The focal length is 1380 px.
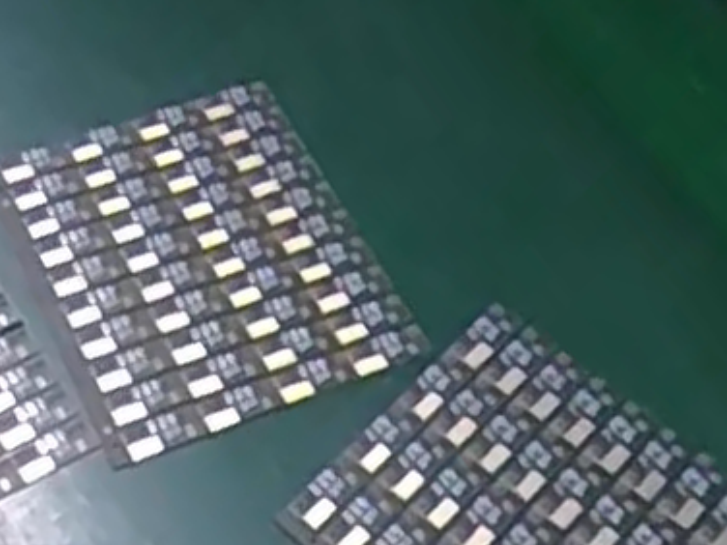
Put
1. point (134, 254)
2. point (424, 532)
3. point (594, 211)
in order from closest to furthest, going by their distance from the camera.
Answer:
point (424, 532) < point (134, 254) < point (594, 211)

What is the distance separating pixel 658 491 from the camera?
1.089 feet

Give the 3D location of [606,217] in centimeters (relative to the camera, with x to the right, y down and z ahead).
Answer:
(6.6, -1.5, 38.8)

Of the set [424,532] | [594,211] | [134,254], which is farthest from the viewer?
[594,211]

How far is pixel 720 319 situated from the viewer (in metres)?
0.371

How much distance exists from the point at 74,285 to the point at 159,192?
38 mm

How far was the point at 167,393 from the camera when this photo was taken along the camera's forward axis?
33.0 centimetres

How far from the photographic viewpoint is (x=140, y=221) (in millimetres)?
360

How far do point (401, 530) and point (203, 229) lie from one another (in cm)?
9.7

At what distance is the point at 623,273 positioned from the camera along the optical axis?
376 mm

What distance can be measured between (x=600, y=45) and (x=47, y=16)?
0.167 m

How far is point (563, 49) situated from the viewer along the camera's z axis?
0.425 metres

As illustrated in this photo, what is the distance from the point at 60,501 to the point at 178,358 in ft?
0.153

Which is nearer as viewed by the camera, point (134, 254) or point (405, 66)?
point (134, 254)

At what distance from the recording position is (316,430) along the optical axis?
0.330 metres

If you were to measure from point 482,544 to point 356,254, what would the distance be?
0.279 feet

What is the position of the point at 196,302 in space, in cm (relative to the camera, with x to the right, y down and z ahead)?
(-4.2, 0.8, 34.7)

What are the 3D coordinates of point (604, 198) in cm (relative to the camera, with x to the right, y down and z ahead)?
(6.6, -2.1, 39.2)

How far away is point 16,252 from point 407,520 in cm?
12.1

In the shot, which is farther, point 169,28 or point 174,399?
point 169,28

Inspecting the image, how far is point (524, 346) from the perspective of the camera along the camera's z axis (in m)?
0.351

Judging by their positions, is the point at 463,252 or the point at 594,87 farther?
the point at 594,87

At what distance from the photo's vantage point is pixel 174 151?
375mm
